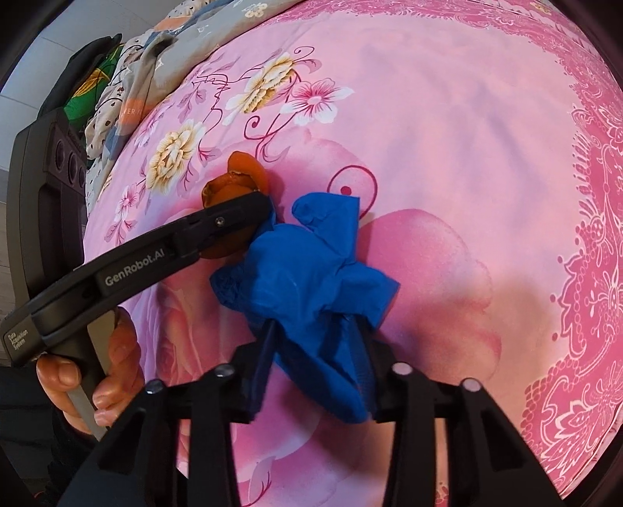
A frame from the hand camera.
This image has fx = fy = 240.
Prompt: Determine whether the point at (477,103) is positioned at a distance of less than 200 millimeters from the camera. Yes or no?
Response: Yes.

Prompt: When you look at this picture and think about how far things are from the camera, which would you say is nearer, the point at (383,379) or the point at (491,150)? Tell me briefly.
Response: Should be the point at (383,379).

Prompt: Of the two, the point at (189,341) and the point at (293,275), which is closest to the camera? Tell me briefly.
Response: Going with the point at (293,275).

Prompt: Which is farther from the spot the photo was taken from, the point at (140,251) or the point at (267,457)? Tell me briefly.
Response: The point at (267,457) is more distant.

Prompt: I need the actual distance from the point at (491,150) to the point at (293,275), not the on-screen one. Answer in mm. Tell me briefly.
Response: They're about 142 millimeters apart.

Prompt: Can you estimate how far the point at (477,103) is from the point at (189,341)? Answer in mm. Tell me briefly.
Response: Approximately 276 millimeters.

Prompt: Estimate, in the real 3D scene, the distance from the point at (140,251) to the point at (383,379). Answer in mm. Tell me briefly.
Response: About 96 millimeters, straight-line.

